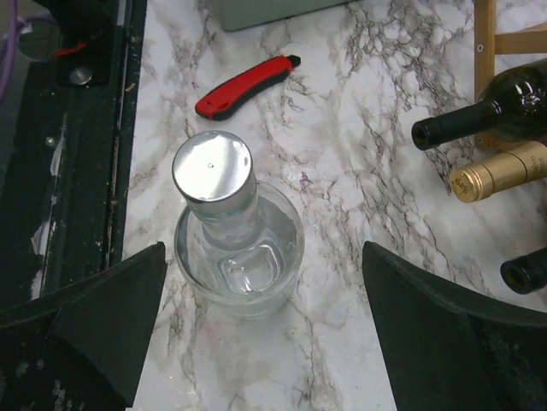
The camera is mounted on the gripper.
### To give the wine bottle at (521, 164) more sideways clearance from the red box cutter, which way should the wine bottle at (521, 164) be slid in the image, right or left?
right

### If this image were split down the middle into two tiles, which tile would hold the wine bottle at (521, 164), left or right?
right

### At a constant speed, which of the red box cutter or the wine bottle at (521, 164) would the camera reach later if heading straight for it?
the red box cutter

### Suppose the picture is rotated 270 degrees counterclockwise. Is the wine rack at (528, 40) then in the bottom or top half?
bottom

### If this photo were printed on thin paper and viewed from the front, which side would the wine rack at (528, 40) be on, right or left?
right

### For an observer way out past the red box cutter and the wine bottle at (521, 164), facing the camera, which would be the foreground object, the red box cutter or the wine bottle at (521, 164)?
the red box cutter

